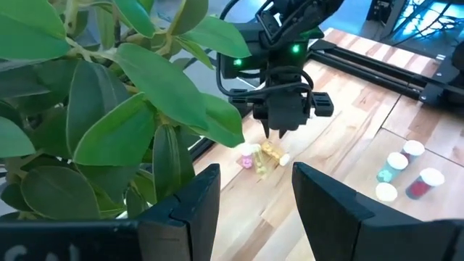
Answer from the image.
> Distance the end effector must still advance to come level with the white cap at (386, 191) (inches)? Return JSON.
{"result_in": 7.7}
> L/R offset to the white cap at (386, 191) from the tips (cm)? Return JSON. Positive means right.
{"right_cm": 21.1}
